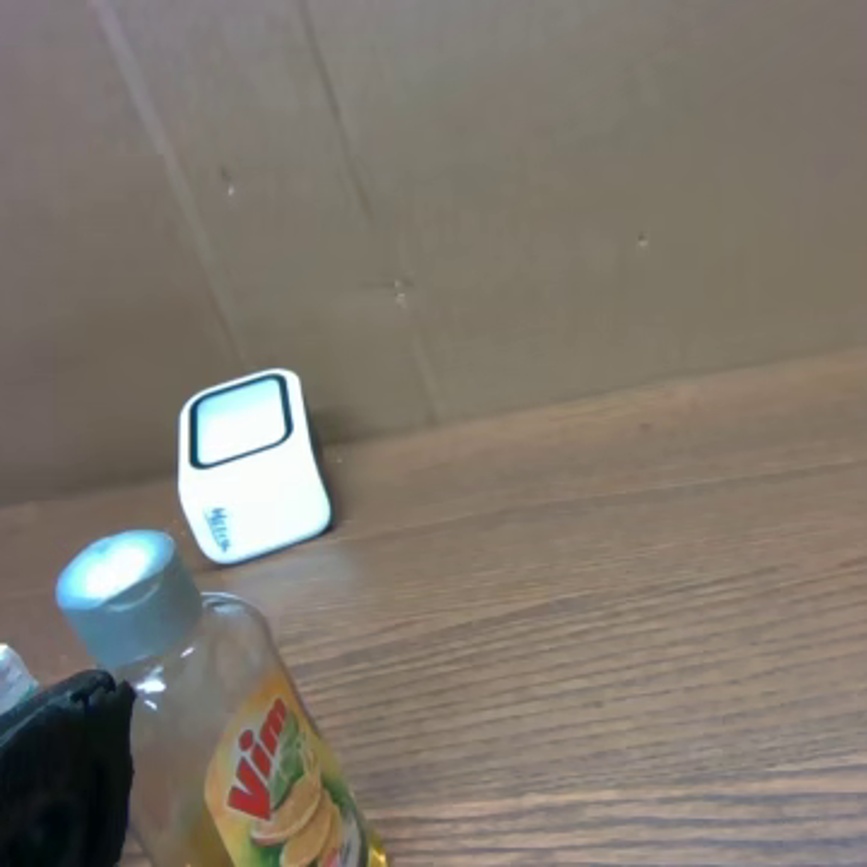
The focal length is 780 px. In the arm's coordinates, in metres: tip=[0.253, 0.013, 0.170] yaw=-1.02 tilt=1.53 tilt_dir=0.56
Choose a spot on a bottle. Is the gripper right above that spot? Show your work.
Bottle: pixel (242, 795)
Spot straight below the gripper: below the image
Gap right in the image ≈ -0.111 m
Gap up in the image ≈ 0.080 m
Image right, in the arm's axes = (cos(yaw), sin(yaw)) = (cos(-1.02), sin(-1.02)) = (0.523, -0.852)
Image up, in the arm's axes = (-sin(yaw), cos(yaw)) = (0.852, 0.523)
Move = gap right · image right + gap up · image up = -0.111 · (0.523, -0.852) + 0.080 · (0.852, 0.523) = (0.010, 0.136) m
Goal = tip + move = (0.253, 0.013) + (0.010, 0.136) = (0.263, 0.149) m
Length of the move = √(0.010² + 0.136²) = 0.136 m
Lined up (within 0.02 m)? 0.136 ≥ 0.02, so no
